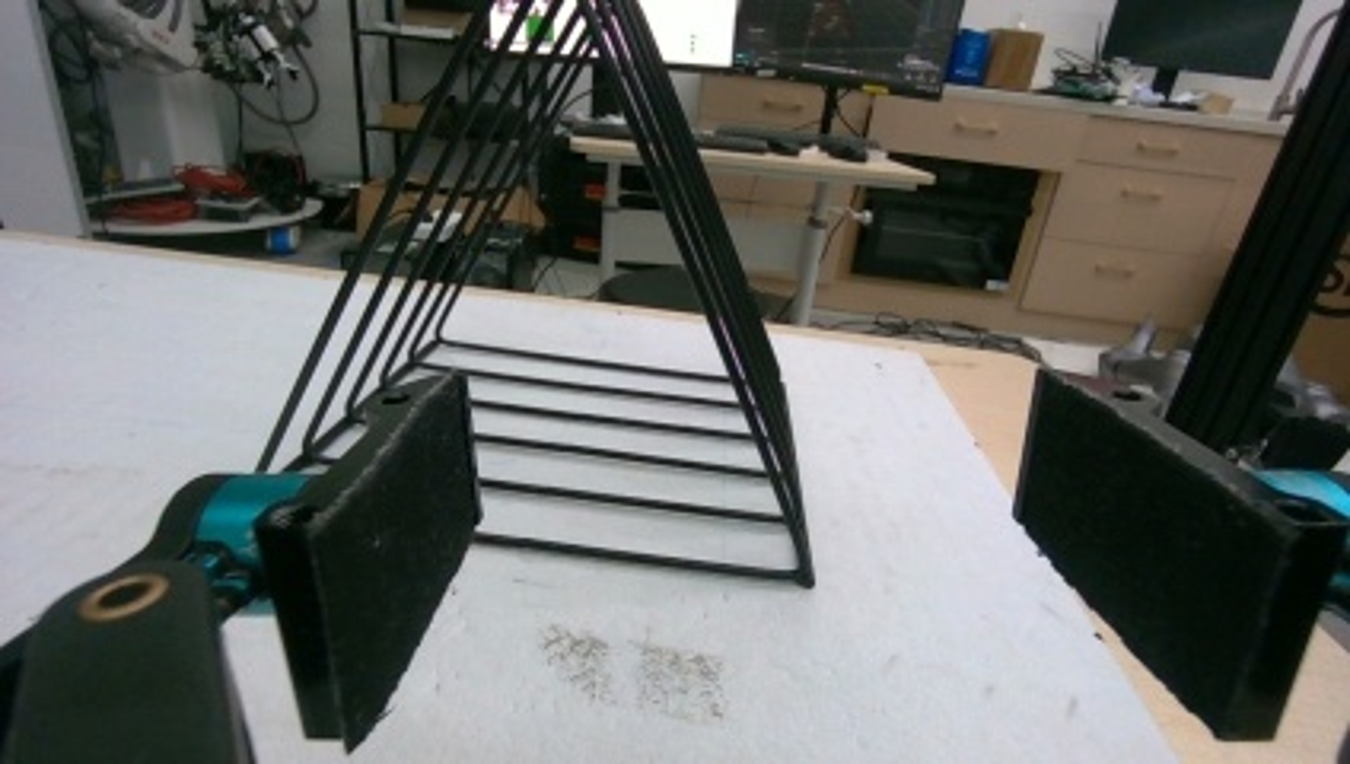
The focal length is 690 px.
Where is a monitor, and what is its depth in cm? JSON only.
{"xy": [1201, 36], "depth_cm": 256.2}
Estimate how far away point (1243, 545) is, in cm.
6.9
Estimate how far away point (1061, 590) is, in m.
0.235
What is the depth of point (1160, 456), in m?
0.080
